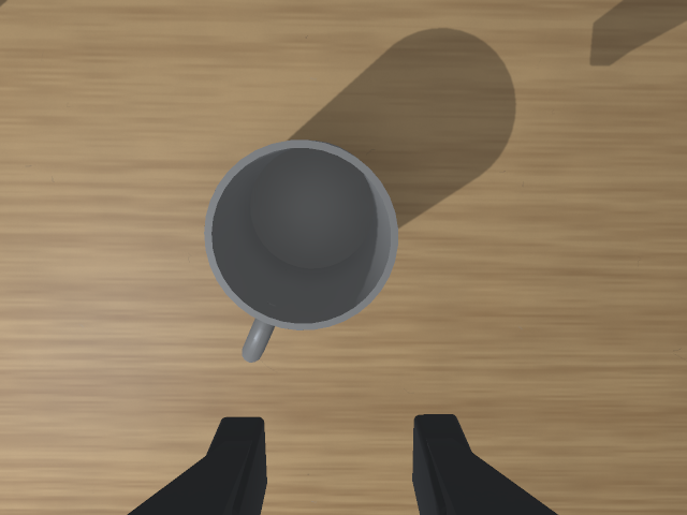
If I drew a straight line from the mug at (300, 237) to point (583, 459), how long would it be?
A: 24.6 cm B: 12.3 cm
=> A
please estimate depth for point (520, 70)
A: 28.1 cm B: 14.0 cm
=> A
I want to know how far the mug at (300, 237) is from the camera.
A: 15.0 cm B: 29.6 cm C: 58.6 cm D: 116.0 cm
=> B
Find the distance between point (39, 391) and point (315, 0).
A: 29.5 cm B: 20.9 cm
=> A
distance from camera to point (172, 376)?
A: 13.9 cm B: 21.1 cm C: 32.0 cm
=> C
How far into the scene is point (315, 0), counting from the camera?
A: 114.1 cm B: 13.2 cm C: 55.6 cm D: 27.1 cm
=> D
From where this photo was taken, how far away is point (583, 459)?
A: 140.6 cm B: 54.4 cm C: 87.5 cm D: 33.9 cm
=> D
